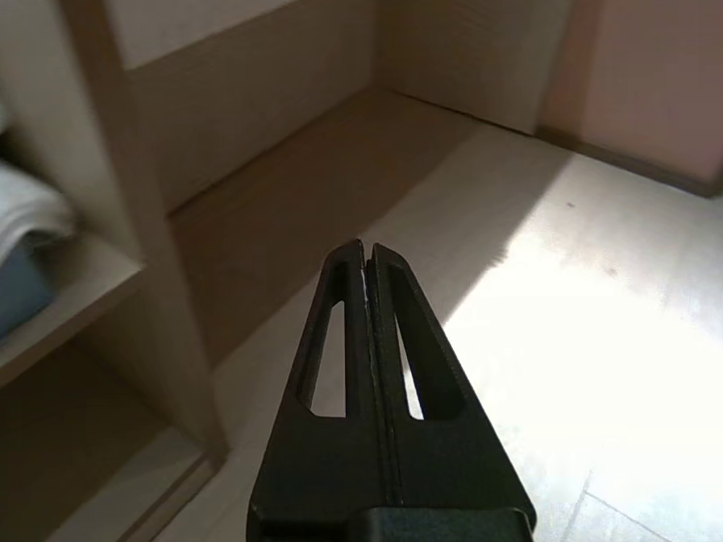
**Question:** Estimate the camera's range to pixel (597,268). In inches, please. Roughly is fine.
**Answer:** 44 inches

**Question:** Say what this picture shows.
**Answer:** The picture shows a closed black gripper over a light-coloured floor beside a wooden shelving unit, near the corner of a room.

**Question:** I want the depth gap: how far behind pixel (116,364) is pixel (395,225)? In inches, please. Roughly is fine.
**Answer:** 18 inches

**Question:** How far are pixel (597,268) and the point at pixel (123,196) from each other? In inches, please. Roughly is fine.
**Answer:** 39 inches

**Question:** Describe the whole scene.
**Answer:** A black gripper with its two slotted fingers closed points toward a pale floor, where a bright patch of light meets a shadow. On the left is a wooden shelving unit with some white and blue-grey items on one shelf. Pale walls meet in a corner in the background, with a pinkish panel at the upper right.

**Question:** Would you say the point at pixel (123,196) or pixel (687,343) is farther from the camera?
**Answer:** pixel (687,343)

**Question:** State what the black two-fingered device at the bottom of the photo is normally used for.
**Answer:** It is a gripper, used for grasping and holding objects.

